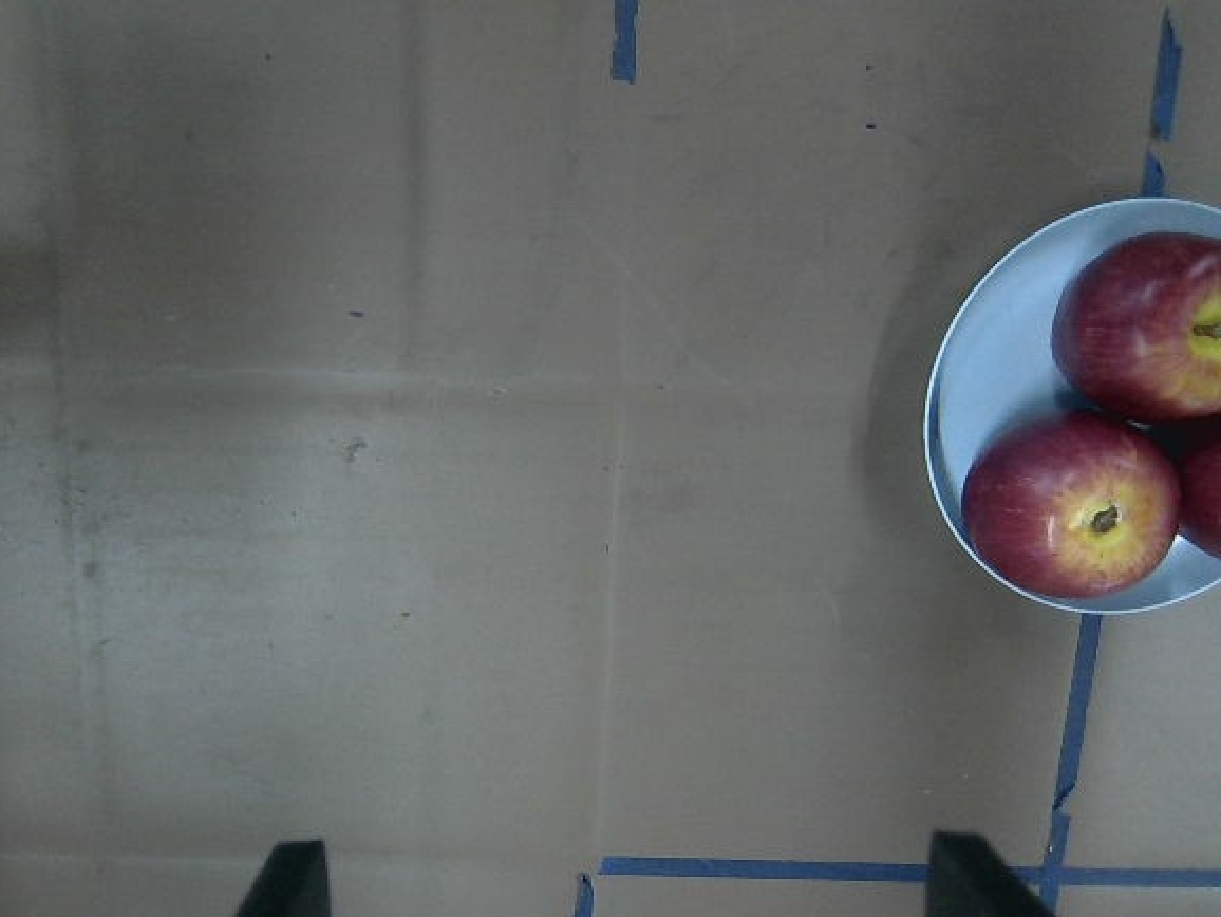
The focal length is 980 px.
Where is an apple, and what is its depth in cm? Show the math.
Location: (1074, 495)
Edges: (1071, 413), (1071, 596)
Size in the image = 596 - 413 = 183 px
True size ~ 7.6 cm
Depth = focal length * true size / size in the image = 980 * 7.6 / 183 = 40.7 cm
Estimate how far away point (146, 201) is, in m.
0.430
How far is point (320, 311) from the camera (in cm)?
44.0
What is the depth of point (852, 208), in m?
0.433
